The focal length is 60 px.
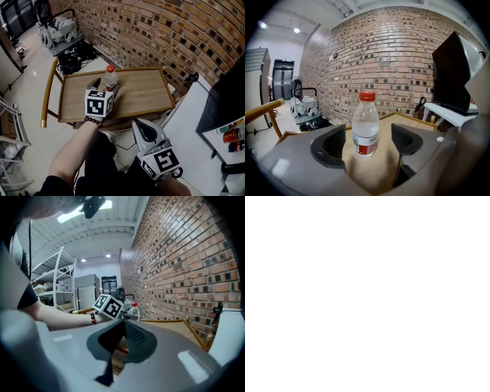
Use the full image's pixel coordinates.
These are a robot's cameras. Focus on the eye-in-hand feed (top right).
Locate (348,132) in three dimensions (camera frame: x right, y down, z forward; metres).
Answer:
(-0.088, 0.151, 0.211)

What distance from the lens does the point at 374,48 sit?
570 millimetres

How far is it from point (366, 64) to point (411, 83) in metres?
0.524

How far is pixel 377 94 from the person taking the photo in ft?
2.083

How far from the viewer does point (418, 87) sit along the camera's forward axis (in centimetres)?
46.8

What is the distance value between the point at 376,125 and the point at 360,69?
696 millimetres

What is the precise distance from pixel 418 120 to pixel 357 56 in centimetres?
89.8

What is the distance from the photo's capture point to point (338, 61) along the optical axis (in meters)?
0.797

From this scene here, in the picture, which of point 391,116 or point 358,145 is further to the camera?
point 391,116

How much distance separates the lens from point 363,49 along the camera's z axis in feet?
2.043

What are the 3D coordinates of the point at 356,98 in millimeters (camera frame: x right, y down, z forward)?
(-171, 34, 744)

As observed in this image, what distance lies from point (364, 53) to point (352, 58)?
182 mm

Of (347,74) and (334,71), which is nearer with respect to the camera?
(347,74)

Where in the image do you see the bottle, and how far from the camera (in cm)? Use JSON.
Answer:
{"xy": [365, 126], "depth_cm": 10.1}

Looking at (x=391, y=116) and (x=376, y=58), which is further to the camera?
(x=376, y=58)

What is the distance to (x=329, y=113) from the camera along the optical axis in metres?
1.058

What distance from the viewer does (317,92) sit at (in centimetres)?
118.4

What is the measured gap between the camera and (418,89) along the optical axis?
47.0 cm
